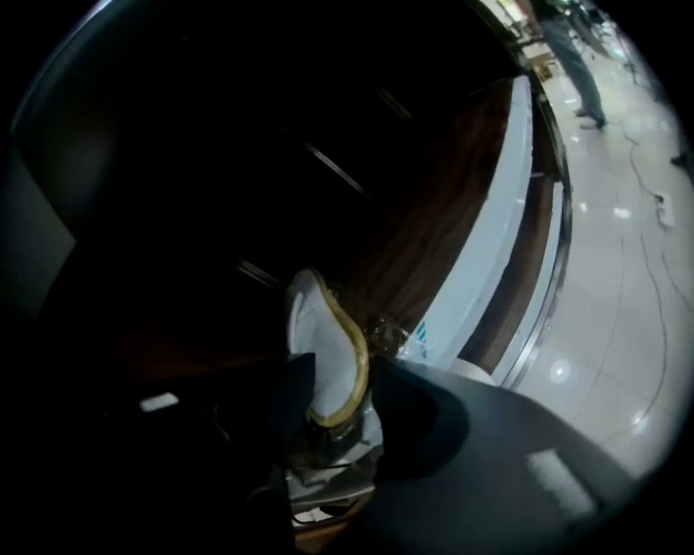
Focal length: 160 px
**Question:** distance from camera to the spot at pixel <467, 313>? A rough figure will do. Answer in a sentence.
**Answer:** I'd say 86 millimetres.

**Question:** Is the camera more than 37 millimetres away from the spot at pixel <476, 246>? Return a boolean.
**Answer:** True

**Question:** Could you tell me how far apart the spot at pixel <476, 246> and the spot at pixel <482, 195> really are? A rough figure will do. Answer in a sentence.
**Answer:** It comes to 51 millimetres.

